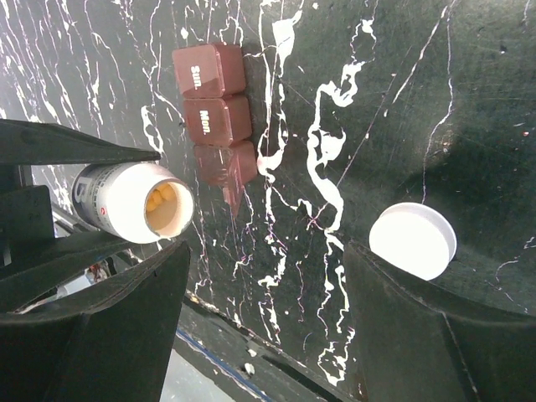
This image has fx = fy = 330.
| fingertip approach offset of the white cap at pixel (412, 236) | 0.009 metres |
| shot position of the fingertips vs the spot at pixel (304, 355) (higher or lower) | Higher |
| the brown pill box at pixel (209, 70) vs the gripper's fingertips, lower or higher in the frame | Higher |
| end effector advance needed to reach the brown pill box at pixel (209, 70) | 0.092 metres |
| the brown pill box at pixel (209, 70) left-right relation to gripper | Left |
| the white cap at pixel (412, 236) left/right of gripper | Right |
